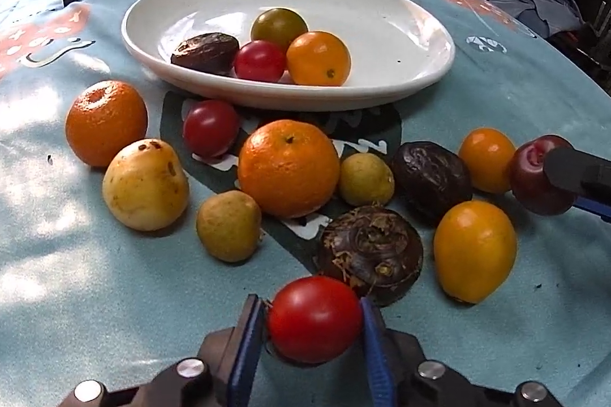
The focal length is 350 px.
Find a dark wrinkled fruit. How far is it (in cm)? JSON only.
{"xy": [370, 247], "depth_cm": 12.9}
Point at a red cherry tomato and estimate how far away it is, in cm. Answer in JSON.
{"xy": [314, 314], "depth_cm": 10.4}
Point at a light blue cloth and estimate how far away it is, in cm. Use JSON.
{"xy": [69, 289], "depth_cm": 11.9}
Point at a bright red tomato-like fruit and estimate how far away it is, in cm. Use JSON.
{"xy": [260, 59], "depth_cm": 18.3}
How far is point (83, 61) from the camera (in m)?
0.21
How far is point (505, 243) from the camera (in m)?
0.12
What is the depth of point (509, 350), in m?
0.12
